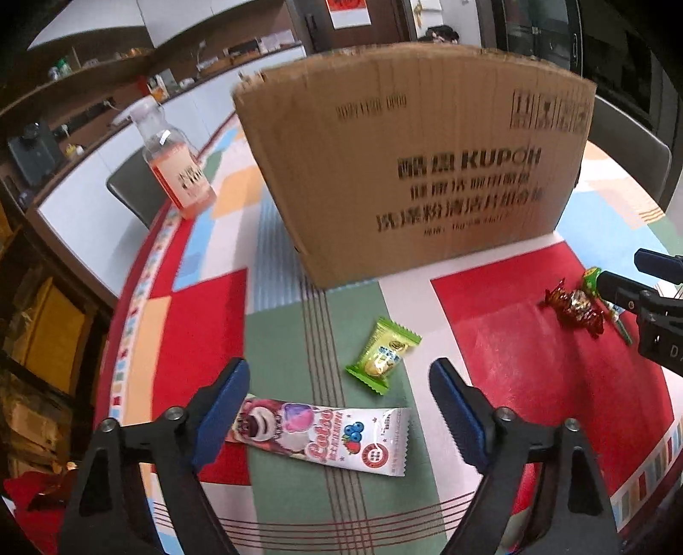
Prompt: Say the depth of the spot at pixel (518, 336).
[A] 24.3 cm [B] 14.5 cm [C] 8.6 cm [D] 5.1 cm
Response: B

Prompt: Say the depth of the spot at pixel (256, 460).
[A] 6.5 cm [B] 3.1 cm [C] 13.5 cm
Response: C

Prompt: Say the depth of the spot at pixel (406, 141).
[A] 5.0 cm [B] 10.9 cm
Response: B

